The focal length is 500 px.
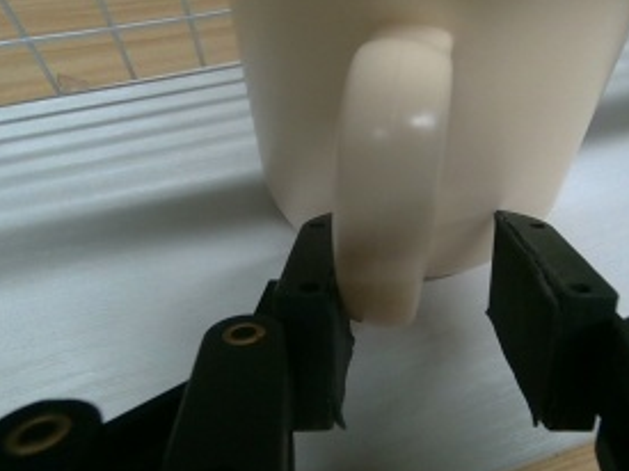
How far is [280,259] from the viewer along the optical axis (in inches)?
5.35

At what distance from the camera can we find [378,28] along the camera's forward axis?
0.065 metres

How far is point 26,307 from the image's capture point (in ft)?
0.443

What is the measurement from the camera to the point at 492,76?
7.0cm

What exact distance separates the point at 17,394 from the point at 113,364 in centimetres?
2.1

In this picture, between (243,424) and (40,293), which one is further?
(40,293)

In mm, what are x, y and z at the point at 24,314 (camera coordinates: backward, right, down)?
(-134, -72, 20)

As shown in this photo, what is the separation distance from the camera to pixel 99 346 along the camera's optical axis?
0.418 feet

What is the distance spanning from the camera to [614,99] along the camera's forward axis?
0.159 metres

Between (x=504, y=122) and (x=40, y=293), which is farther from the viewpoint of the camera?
(x=40, y=293)

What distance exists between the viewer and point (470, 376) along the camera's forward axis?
0.376 feet

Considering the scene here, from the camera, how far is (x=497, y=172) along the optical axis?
3.46 inches

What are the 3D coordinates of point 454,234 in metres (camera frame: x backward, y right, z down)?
(-0.099, 0.029, 0.000)

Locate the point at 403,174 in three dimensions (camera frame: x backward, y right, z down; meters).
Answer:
(-0.059, 0.011, -0.007)

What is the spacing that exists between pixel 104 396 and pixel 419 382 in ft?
0.239

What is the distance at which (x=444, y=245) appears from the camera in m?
0.106

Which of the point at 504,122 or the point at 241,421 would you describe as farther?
the point at 504,122

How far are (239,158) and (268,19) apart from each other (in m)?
0.084

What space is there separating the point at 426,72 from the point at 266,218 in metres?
0.090

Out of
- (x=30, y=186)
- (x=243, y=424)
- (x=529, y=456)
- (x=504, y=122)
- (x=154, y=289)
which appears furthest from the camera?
(x=30, y=186)

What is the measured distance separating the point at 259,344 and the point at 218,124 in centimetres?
11.3

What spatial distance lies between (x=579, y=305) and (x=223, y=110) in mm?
133

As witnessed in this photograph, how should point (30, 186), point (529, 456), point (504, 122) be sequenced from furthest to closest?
point (30, 186)
point (529, 456)
point (504, 122)
